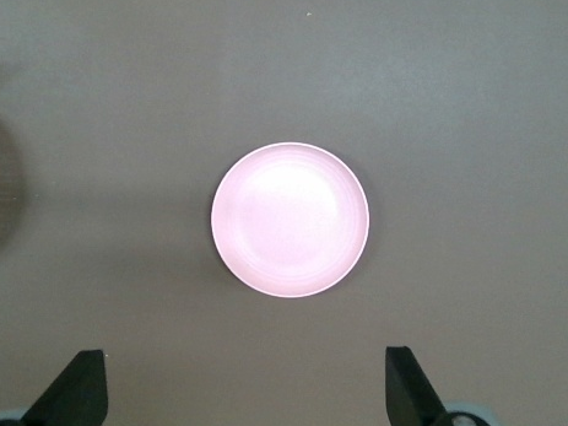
Q: Does point (531, 411) sit beyond the 150 centimetres mark from the camera?
A. No B. Yes
A: A
Q: hey which is further back, point (71, 237) or point (28, 421)
A. point (28, 421) B. point (71, 237)
A: B
Q: Compute the depth of the pink plate at (288, 219) in camera coordinates.
A. 32 centimetres B. 61 centimetres
A: B
